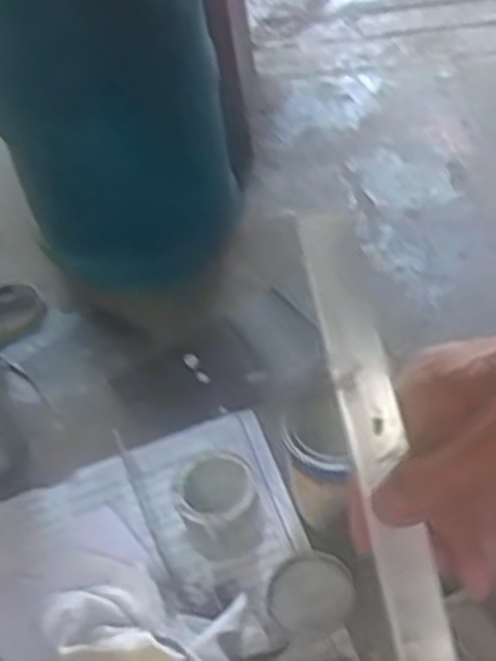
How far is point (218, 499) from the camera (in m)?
0.76
